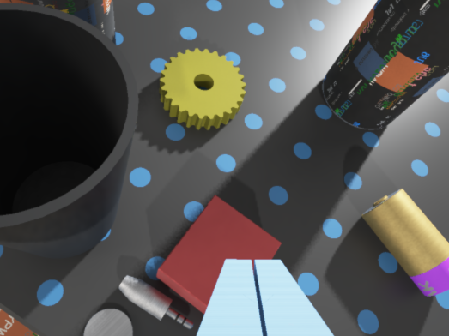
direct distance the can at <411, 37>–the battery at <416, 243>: 10.0 centimetres
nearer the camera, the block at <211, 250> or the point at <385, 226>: The block at <211, 250>
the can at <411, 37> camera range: 17.6 centimetres
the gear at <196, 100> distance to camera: 21.4 centimetres
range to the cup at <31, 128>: 16.3 centimetres
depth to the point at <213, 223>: 17.5 centimetres
